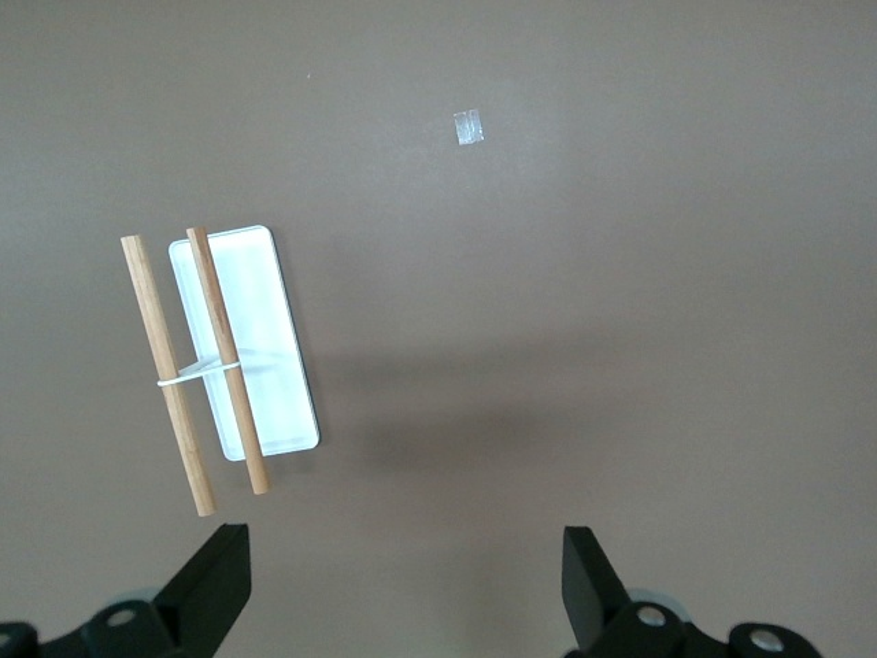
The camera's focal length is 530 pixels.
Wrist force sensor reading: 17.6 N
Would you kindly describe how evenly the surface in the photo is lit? The lighting is uneven, with soft, dark shadows across the middle of the surface.
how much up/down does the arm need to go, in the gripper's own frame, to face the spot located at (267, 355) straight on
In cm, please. 0.6 centimetres up
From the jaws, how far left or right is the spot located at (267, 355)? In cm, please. 17.4 centimetres left
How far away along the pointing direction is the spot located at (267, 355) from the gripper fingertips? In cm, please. roughly 39.3 centimetres
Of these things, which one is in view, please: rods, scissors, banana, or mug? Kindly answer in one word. Rods
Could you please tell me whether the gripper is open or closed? The gripper is open, with its two black fingers spread well apart.
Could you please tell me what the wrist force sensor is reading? The wrist force sensor is reading 17.6 N.
